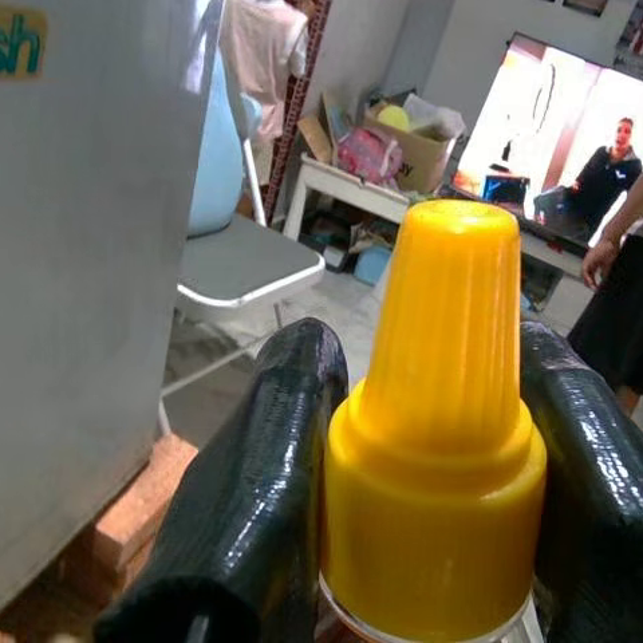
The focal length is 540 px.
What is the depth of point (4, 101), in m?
0.348
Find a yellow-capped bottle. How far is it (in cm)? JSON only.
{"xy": [434, 430], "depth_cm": 6.1}
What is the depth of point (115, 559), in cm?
72.9
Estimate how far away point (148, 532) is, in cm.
77.6
